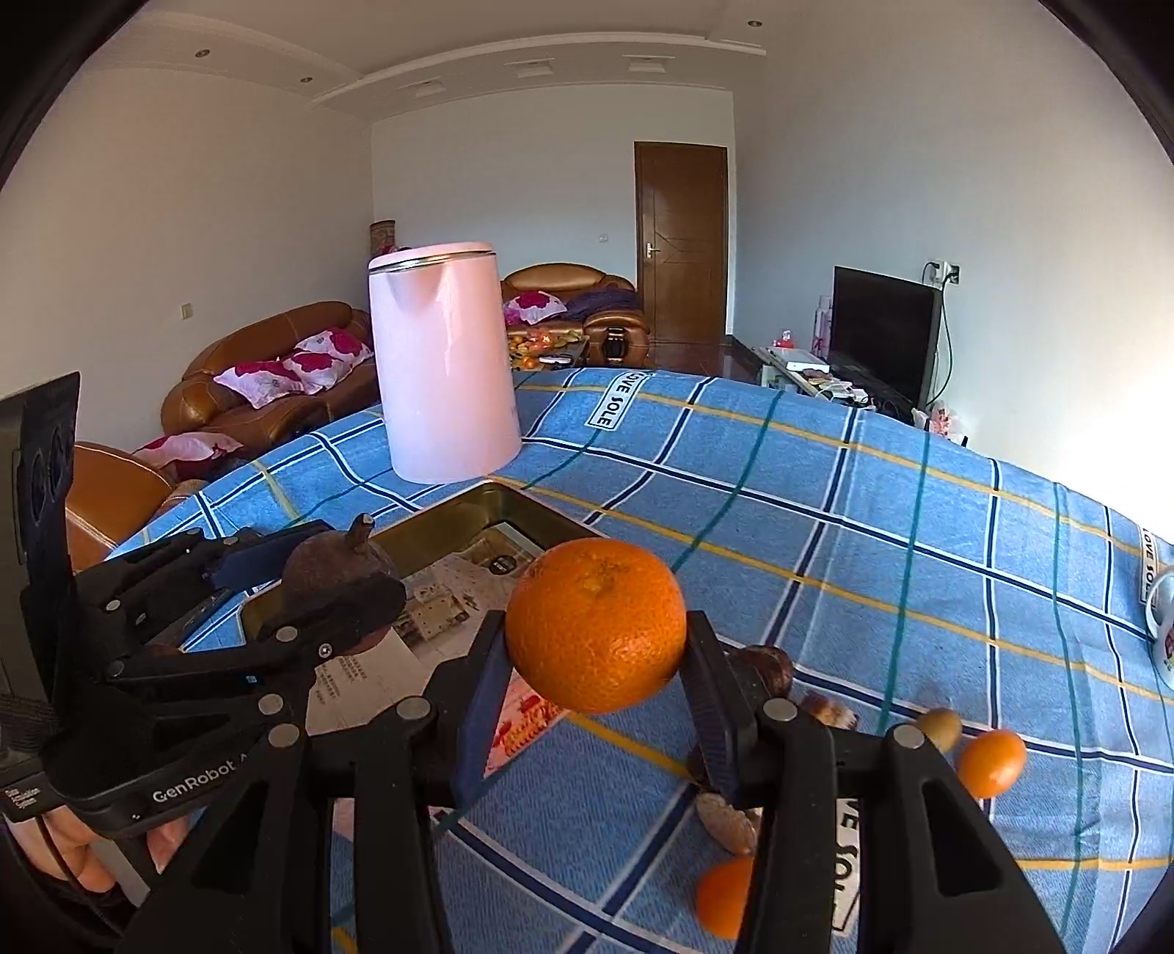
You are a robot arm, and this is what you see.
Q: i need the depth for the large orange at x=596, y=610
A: Maybe 10.2 cm.
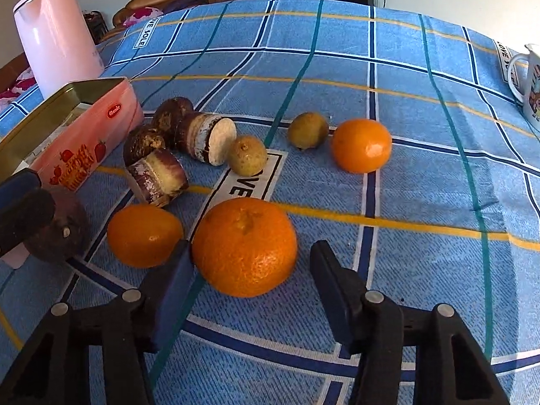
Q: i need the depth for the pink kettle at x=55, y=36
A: Maybe 28.2 cm.
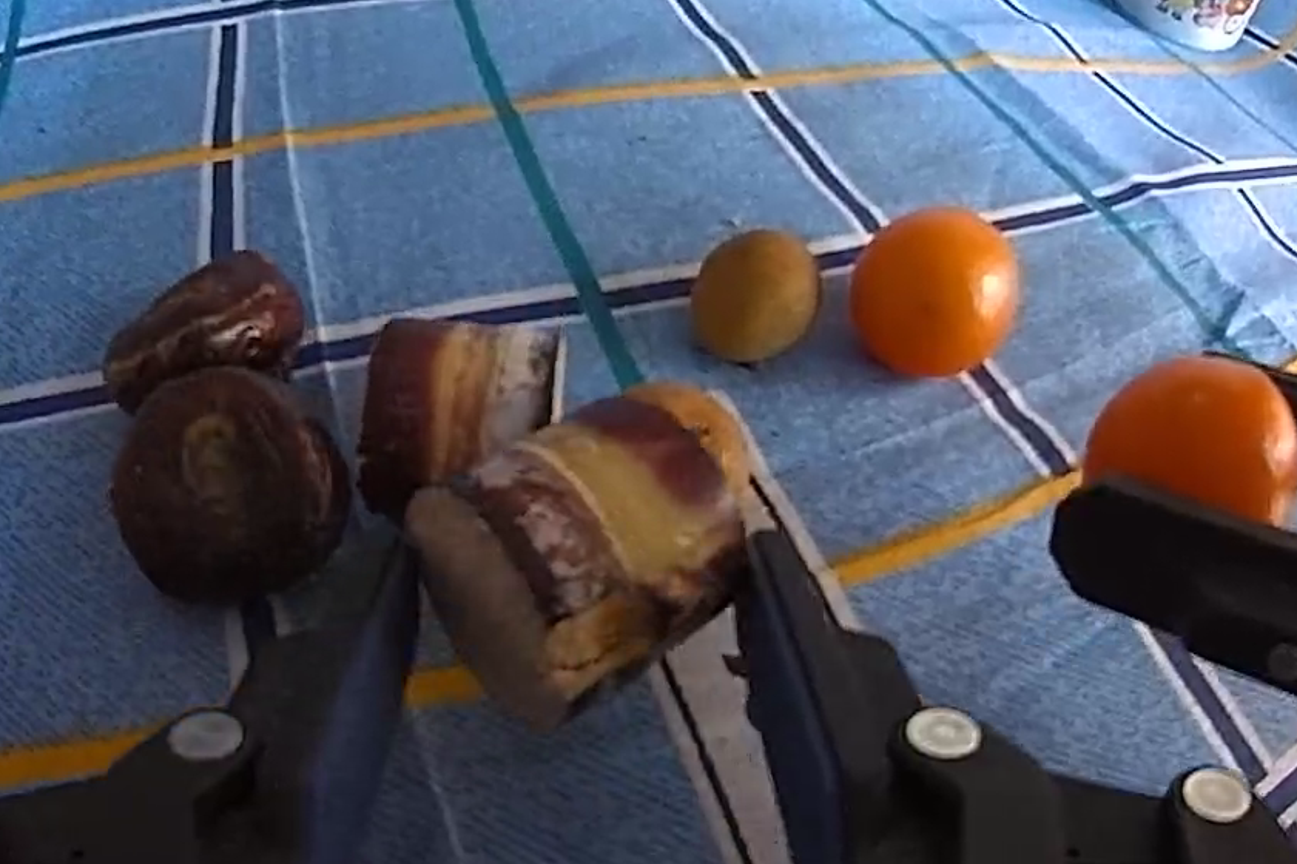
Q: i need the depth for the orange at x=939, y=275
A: Maybe 17.9 cm.
